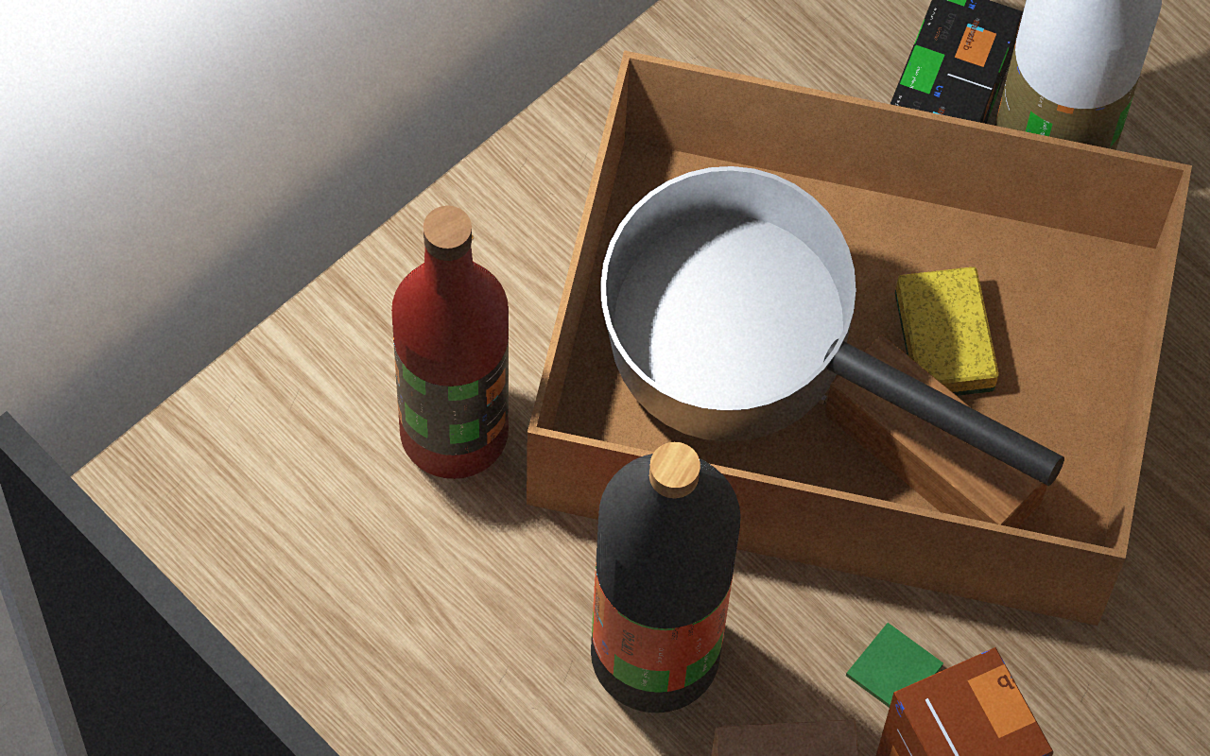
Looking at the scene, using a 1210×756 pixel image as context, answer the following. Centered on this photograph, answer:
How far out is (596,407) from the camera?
247.3 centimetres

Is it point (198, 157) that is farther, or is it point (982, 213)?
point (982, 213)

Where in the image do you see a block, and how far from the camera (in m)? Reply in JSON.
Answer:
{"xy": [931, 450], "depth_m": 2.408}

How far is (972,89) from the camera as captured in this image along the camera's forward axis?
251.1 cm

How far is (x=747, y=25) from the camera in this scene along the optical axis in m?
2.613

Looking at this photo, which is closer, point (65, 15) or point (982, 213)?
point (65, 15)

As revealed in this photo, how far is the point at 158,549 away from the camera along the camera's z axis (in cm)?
242.2

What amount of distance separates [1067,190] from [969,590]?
0.299m

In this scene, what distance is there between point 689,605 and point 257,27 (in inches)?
18.49

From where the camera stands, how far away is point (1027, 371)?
2.493 meters

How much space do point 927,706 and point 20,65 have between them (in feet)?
2.205

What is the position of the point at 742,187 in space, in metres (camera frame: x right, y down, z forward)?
(0.094, -0.130, 2.411)

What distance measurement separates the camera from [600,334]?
2.497 m

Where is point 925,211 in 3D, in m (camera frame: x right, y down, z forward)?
(0.231, -0.120, 2.546)

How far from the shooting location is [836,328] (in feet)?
8.021

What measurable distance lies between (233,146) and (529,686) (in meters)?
0.416

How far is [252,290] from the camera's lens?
8.478 feet

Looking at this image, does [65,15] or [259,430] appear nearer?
[65,15]
